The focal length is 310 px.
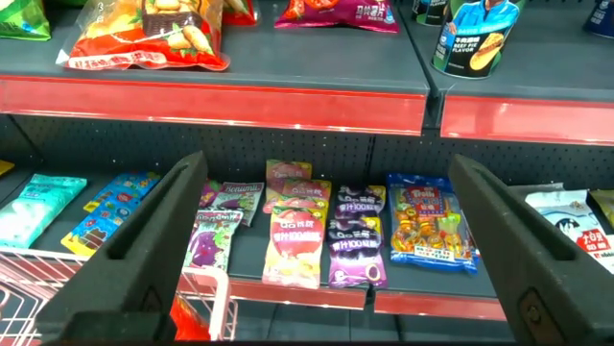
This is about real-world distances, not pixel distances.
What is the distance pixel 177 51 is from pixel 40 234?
2.033ft

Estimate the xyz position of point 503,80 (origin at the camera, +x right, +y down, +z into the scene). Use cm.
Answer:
(19.9, -10.0, 31.2)

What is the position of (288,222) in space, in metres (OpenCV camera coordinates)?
(-0.037, 0.091, 0.650)

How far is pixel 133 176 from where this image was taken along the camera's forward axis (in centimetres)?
77.8

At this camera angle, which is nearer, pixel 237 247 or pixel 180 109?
pixel 180 109

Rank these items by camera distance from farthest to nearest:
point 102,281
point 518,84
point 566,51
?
point 566,51
point 518,84
point 102,281

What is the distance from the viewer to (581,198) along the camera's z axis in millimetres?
678

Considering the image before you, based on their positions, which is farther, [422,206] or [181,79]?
[422,206]

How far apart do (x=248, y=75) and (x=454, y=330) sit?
3.136 ft

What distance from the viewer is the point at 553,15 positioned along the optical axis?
466mm

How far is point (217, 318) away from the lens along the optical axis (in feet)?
1.122

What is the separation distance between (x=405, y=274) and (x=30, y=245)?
0.773m

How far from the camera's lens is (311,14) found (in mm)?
418

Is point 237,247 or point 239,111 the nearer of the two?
point 239,111

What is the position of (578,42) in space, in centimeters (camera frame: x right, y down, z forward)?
(34.2, -17.0, 38.7)

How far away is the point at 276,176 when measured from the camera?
0.780 metres

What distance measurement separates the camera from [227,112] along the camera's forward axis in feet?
1.052

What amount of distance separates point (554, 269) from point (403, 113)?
0.249 meters

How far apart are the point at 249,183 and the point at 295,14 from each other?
1.603 feet

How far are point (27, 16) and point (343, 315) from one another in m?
0.948

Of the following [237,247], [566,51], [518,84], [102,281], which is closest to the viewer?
[102,281]

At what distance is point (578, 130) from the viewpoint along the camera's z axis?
29.3cm

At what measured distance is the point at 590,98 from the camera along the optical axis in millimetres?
285
